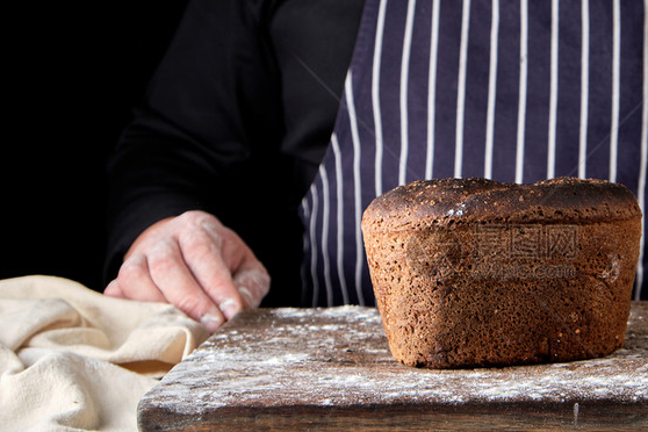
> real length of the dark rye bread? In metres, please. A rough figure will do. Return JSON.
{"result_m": 0.18}
